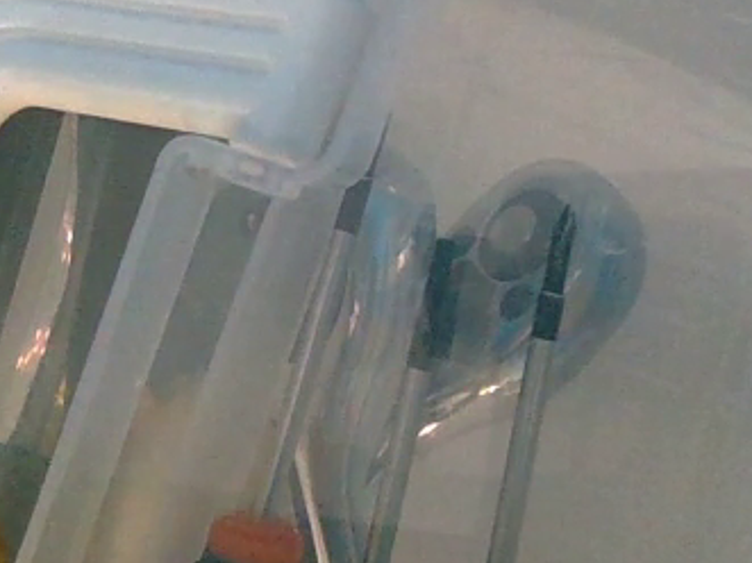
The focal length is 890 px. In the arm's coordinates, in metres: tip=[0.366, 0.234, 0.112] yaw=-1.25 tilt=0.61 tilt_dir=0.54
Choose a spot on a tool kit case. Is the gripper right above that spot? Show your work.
Tool kit case: at (709, 14)
Spot straight below the gripper: (495, 414)
Offset right in the picture ≈ 0.050 m
Offset up in the picture ≈ 0.087 m
Picture right, in the arm's axes = (cos(yaw), sin(yaw)) = (cos(-1.25), sin(-1.25)) = (0.315, -0.949)
Picture up, in the arm's axes = (-sin(yaw), cos(yaw)) = (0.949, 0.315)
Move = offset right × picture right + offset up × picture up = 0.050 × (0.315, -0.949) + 0.087 × (0.949, 0.315) = (0.098, -0.020) m
New position = tip + move = (0.366, 0.234) + (0.098, -0.020) = (0.464, 0.214) m
Length of the move = √(0.098² + (-0.020)²) = 0.100 m
Lined up (within 0.02 m)? 0.100 ≥ 0.02, so no
